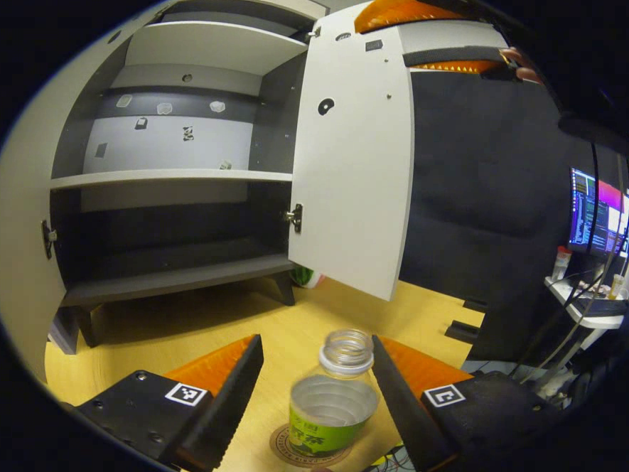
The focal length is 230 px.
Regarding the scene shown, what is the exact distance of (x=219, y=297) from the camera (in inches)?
19.32

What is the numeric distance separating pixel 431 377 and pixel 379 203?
0.849 feet

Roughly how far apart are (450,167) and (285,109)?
40.50 inches

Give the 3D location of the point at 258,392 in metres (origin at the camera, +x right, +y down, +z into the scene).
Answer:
(-0.081, 0.249, 0.242)

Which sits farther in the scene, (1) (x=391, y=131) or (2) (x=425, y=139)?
(2) (x=425, y=139)

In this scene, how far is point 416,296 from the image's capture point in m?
0.559

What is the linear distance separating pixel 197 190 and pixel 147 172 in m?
0.304

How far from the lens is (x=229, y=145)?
0.584 meters

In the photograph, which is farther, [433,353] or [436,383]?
[433,353]

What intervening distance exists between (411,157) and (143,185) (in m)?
0.591

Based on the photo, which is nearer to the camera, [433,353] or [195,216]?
[433,353]

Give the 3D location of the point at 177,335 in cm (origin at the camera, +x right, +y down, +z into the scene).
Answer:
(-25.5, 20.5, 32.6)

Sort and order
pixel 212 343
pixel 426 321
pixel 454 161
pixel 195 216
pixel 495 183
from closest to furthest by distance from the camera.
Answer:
pixel 212 343 → pixel 426 321 → pixel 195 216 → pixel 495 183 → pixel 454 161

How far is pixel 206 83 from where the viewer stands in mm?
458

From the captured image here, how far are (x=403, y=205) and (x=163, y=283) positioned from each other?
0.395 m

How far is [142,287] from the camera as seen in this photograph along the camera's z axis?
288mm

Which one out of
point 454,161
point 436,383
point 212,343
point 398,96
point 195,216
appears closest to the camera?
point 436,383

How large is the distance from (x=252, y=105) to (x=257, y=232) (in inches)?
17.77

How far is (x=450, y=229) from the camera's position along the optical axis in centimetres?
111.5

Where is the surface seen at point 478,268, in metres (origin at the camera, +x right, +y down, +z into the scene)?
(0.862, 0.186, 0.956)

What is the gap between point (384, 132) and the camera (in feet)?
0.921

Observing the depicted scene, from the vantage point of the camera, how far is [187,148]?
50.2cm

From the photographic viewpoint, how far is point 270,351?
0.335 meters
